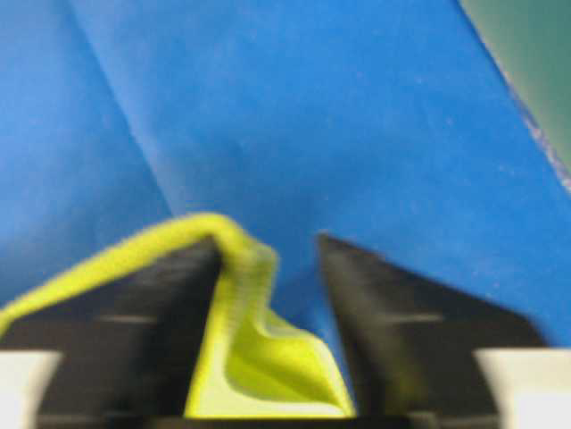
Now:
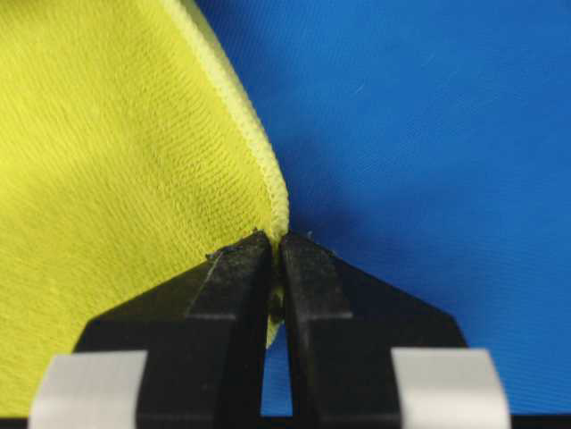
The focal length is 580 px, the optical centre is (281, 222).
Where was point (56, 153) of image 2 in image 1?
hidden
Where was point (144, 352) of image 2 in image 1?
on the gripper
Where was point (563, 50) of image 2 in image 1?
out of view
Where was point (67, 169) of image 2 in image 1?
hidden
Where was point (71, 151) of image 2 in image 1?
hidden
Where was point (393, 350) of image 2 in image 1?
on the gripper
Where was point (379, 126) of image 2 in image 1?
hidden
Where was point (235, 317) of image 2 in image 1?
on the gripper
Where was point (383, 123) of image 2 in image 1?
hidden
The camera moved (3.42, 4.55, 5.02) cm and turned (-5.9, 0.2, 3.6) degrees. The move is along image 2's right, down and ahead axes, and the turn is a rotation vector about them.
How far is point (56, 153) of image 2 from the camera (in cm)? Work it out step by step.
Same point in image 1: hidden, so can't triangulate
Depth by eye ~ 19.0 cm
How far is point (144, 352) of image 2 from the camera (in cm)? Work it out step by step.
Same point in image 1: it moves with the camera, so can't triangulate
Depth by eye ~ 7.9 cm
